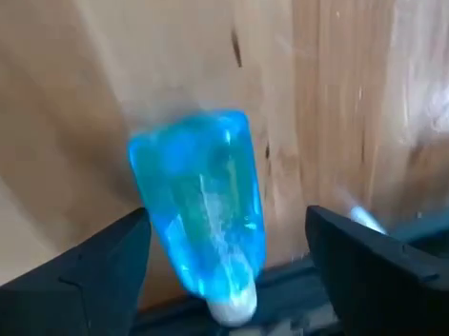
I need the distance from the fingertips to the white cap at (233, 312). (Unit: cm) Just the number.
Answer: 4.5
I need the distance from the fingertips to the blue bottle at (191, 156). (Unit: cm) Just the number.
Answer: 3.3
